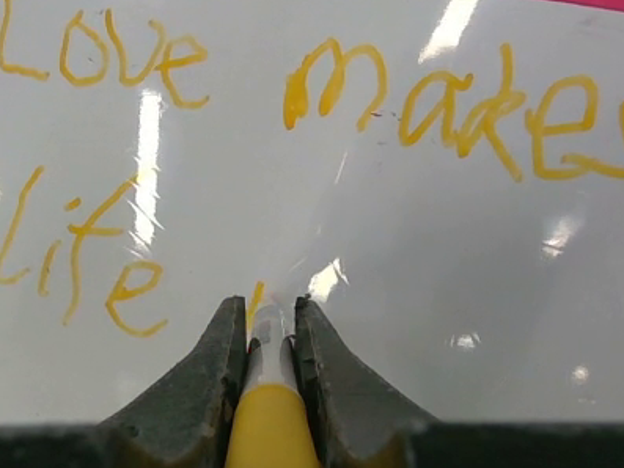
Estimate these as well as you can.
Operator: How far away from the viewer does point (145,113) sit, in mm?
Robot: Close to 216 millimetres.
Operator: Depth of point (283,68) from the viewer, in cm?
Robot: Roughly 20.3 centimetres from the viewpoint.
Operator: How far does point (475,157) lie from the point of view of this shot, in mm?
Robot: Point (475,157) sits about 196 millimetres away.
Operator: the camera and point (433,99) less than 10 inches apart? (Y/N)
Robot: Y
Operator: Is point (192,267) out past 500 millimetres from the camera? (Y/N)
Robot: N
